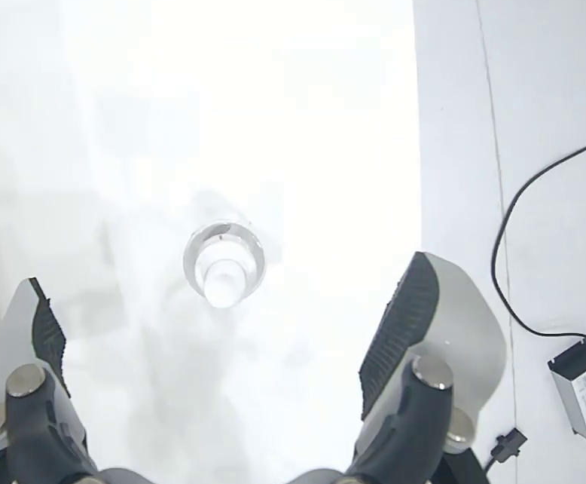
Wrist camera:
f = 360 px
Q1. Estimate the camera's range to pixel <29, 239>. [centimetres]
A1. Approx. 23.4 cm

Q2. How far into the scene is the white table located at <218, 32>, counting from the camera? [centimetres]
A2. Approx. 23.2 cm

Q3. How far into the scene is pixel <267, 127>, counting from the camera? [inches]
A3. Approx. 9.8 in

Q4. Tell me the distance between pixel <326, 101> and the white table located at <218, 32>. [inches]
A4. Approx. 3.4 in

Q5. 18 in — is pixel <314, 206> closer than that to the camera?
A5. Yep

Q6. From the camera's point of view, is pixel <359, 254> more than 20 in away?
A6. Nope

